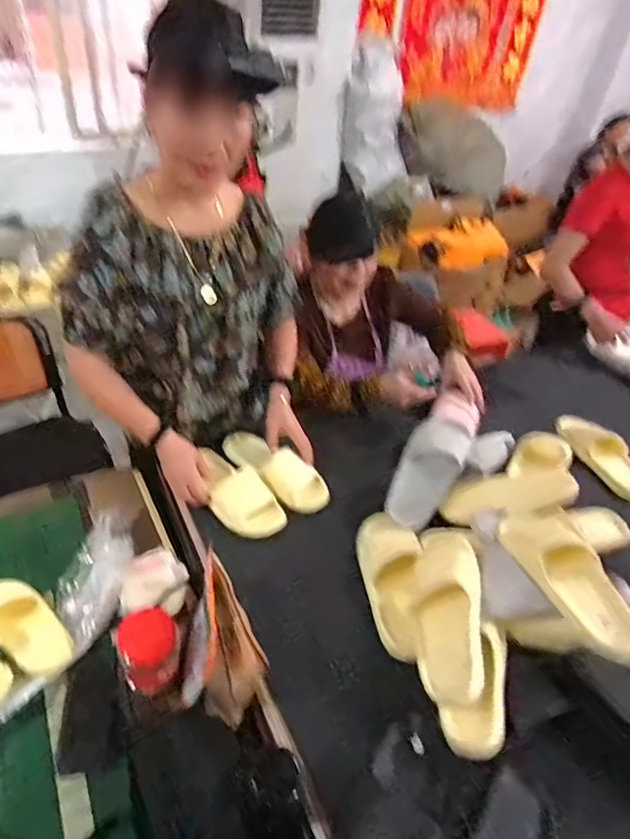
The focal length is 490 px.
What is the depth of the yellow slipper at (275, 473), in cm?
106.6
